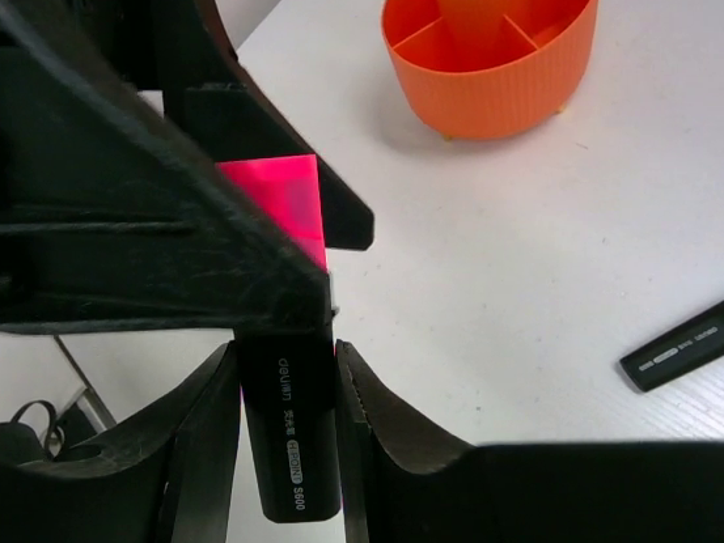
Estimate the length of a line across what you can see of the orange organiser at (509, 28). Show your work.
Physical size ≈ 14.1 cm
Edge pixels: (390, 54), (589, 54)
Size in pixels = 589 - 390 = 199 px
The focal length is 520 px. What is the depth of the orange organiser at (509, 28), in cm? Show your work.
Depth = focal length * physical size / size in pixels = 520 * 14.1 / 199 = 36.8 cm
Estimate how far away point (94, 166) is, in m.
0.11
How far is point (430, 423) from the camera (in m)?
0.09
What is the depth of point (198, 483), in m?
0.08
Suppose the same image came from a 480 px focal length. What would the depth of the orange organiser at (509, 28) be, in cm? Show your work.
Depth = focal length * physical size / size in pixels = 480 * 14.1 / 199 = 34.0 cm
